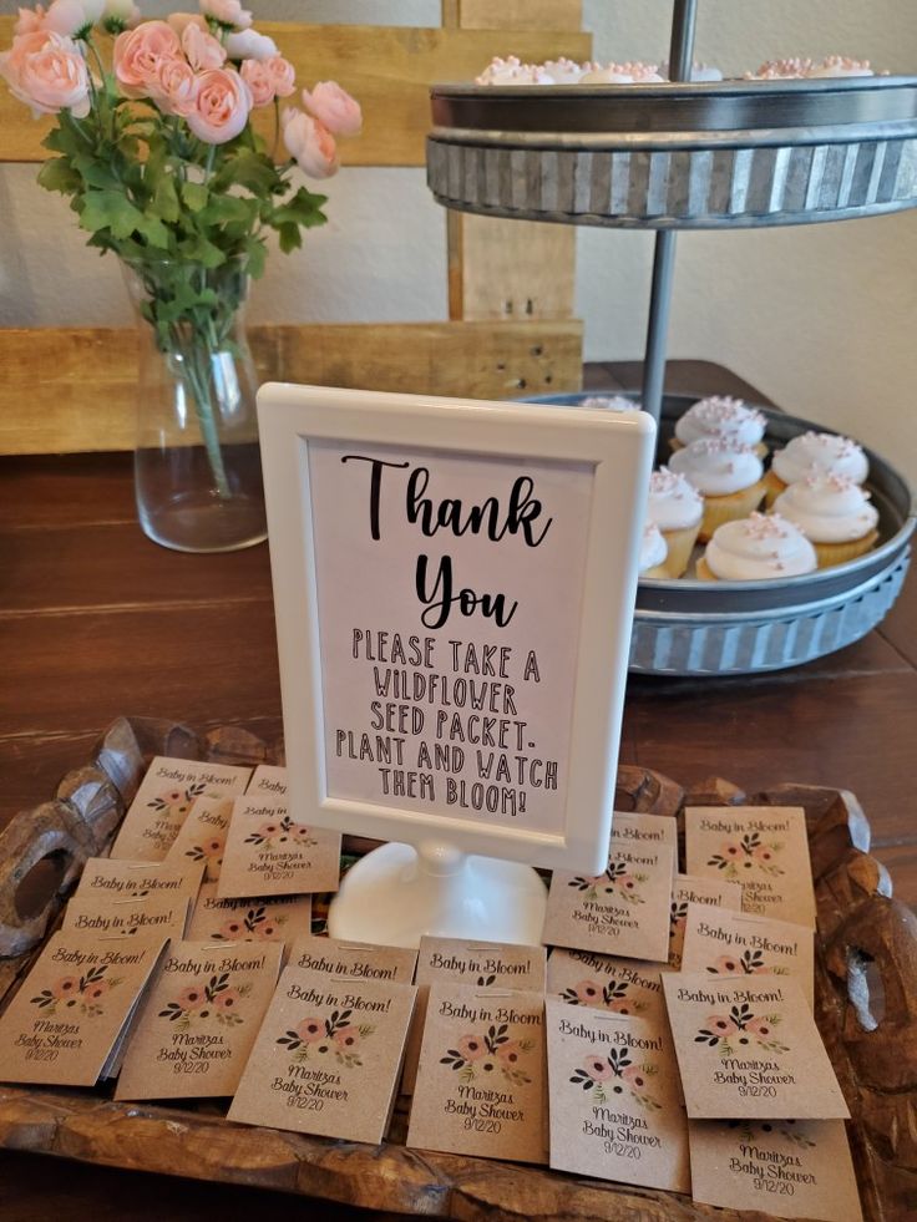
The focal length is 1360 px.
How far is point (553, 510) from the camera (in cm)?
44.2
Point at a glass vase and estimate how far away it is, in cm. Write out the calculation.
Position in the image: (194, 410)
Endpoints: (180, 263), (207, 549)
Size in pixels = √((207 - 180)² + (549 - 263)²) = 287 px
Real size ≈ 18.5 cm
Distance from the camera = focal length × real size / size in pixels = 1360 × 18.5 / 287 = 87.7 cm
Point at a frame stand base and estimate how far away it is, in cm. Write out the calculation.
Position in the image: (437, 898)
Endpoints: (335, 896), (545, 898)
Size in pixels = √((545 - 335)² + (898 - 896)²) = 210 px
Real size ≈ 8.3 cm
Distance from the camera = focal length × real size / size in pixels = 1360 × 8.3 / 210 = 53.8 cm
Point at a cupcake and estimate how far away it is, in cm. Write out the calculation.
Position in the image: (756, 551)
Endpoints: (698, 561), (811, 546)
Size in pixels = √((811 - 698)² + (561 - 546)²) = 114 px
Real size ≈ 6.4 cm
Distance from the camera = focal length × real size / size in pixels = 1360 × 6.4 / 114 = 76.4 cm
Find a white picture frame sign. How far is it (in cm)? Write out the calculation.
Position in the image: (497, 597)
Endpoints: (419, 399), (494, 855)
Size in pixels = √((494 - 419)² + (855 - 399)²) = 462 px
Real size ≈ 15.8 cm
Distance from the camera = focal length × real size / size in pixels = 1360 × 15.8 / 462 = 46.5 cm
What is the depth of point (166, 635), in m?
0.785
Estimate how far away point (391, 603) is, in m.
0.471
